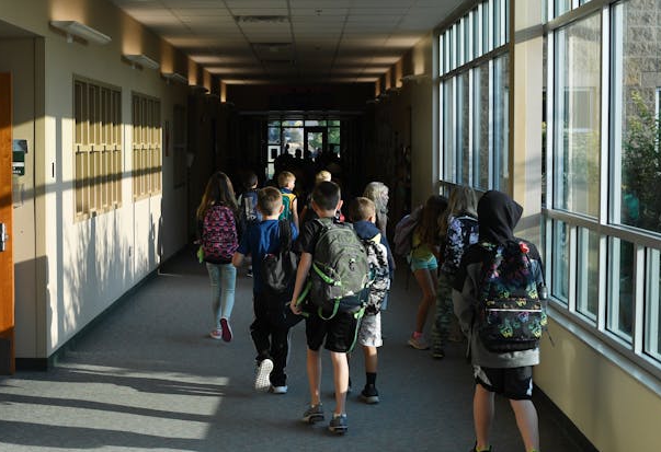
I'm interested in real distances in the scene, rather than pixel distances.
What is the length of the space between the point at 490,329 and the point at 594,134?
174 centimetres

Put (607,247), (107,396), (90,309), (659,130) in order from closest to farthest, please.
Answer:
(659,130)
(607,247)
(107,396)
(90,309)

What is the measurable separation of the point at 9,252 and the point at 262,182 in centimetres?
1919

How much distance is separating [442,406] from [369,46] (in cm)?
1038

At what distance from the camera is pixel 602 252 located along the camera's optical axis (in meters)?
6.16

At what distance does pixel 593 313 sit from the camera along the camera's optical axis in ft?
21.1

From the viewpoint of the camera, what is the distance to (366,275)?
6292mm

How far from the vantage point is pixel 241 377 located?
8.05 metres

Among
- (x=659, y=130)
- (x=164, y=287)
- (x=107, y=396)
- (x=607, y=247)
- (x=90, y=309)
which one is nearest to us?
(x=659, y=130)

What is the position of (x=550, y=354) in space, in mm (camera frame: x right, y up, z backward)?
(1359, -792, -6956)

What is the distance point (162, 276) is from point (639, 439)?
401 inches

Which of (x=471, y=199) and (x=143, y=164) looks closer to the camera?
(x=471, y=199)

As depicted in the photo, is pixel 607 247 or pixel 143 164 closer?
pixel 607 247

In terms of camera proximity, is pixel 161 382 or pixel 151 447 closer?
pixel 151 447

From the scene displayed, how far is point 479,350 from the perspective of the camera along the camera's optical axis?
5325mm

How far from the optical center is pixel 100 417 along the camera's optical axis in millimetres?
6812

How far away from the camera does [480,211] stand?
5396 millimetres

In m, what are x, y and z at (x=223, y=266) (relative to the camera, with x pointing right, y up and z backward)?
(-0.90, -0.34, -9.47)

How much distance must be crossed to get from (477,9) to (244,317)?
390 cm

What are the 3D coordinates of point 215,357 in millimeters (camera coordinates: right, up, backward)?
(-904, -1033, -8814)

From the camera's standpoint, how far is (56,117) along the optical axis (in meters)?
8.57

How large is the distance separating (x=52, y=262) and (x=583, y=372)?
14.1ft

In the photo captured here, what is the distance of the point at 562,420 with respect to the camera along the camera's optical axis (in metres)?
6.47
